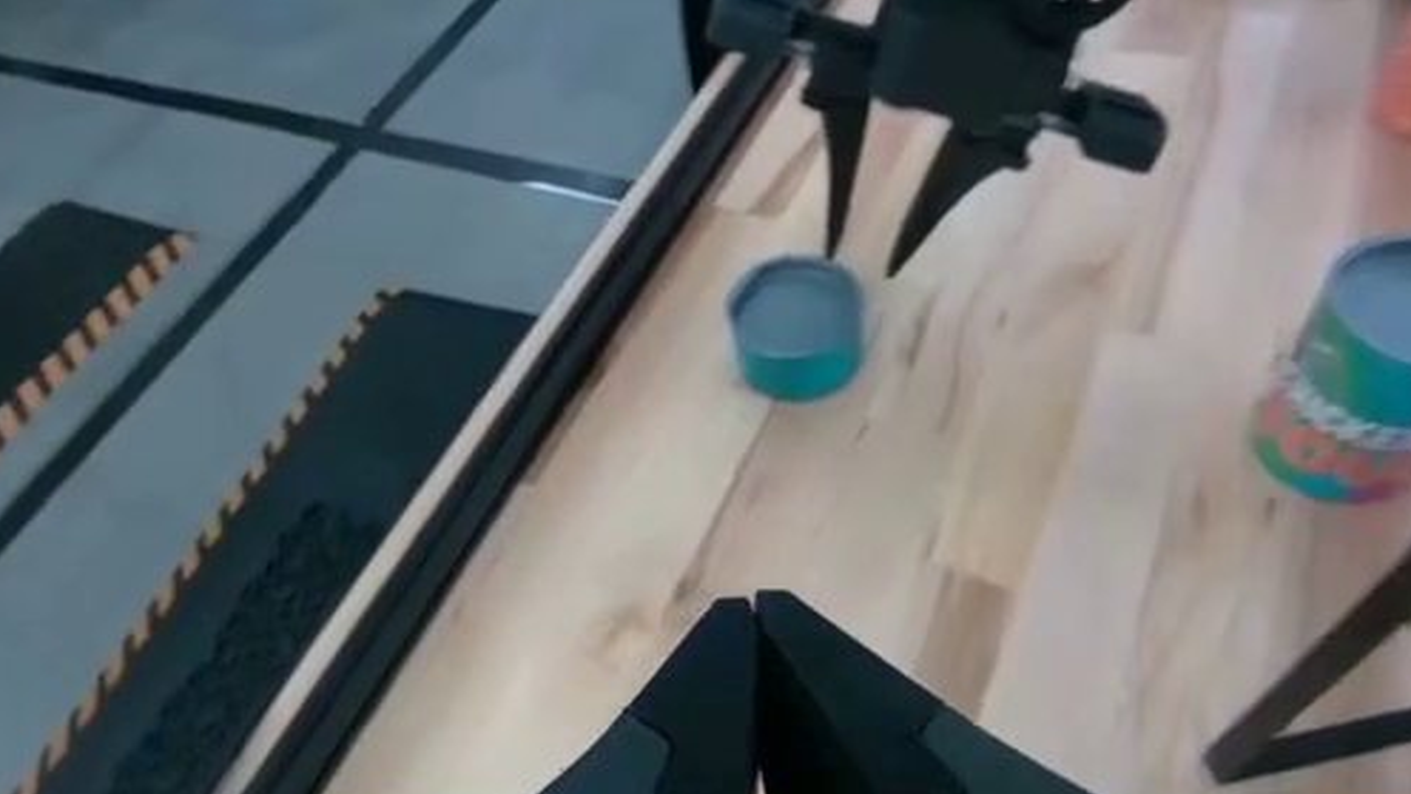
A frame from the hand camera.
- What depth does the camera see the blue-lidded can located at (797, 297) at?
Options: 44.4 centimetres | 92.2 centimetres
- 44.4 centimetres
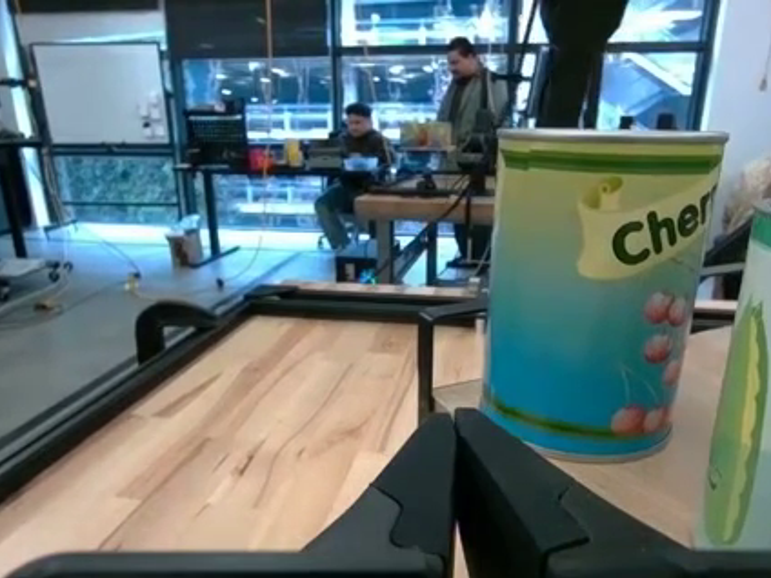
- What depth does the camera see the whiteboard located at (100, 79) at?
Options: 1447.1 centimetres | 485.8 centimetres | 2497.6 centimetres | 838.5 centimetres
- 485.8 centimetres
